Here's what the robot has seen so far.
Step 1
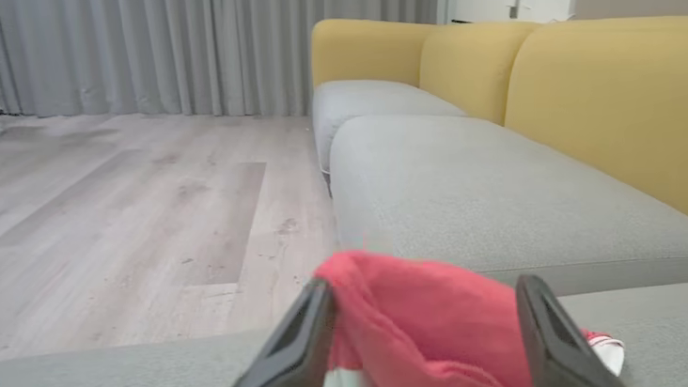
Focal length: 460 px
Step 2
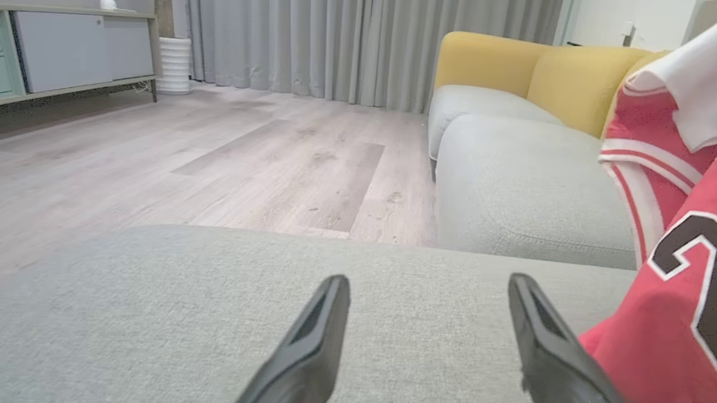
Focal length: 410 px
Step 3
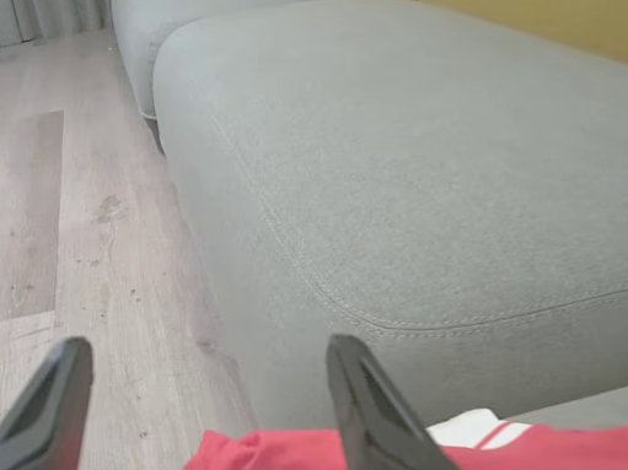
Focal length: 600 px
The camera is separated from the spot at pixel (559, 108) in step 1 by 1.25 m.
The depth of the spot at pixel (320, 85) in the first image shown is 2.59 m.
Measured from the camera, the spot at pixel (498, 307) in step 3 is 0.44 m away.
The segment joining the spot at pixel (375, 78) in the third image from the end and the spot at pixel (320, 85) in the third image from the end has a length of 0.35 m.
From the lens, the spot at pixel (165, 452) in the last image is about 0.72 m away.
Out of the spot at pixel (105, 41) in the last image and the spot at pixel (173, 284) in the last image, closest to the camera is the spot at pixel (173, 284) in the last image.
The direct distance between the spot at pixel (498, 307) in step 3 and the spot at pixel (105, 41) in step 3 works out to 2.79 m.
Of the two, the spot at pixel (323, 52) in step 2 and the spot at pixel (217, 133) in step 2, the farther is the spot at pixel (323, 52) in step 2.
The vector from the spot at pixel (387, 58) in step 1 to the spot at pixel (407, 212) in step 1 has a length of 2.15 m.
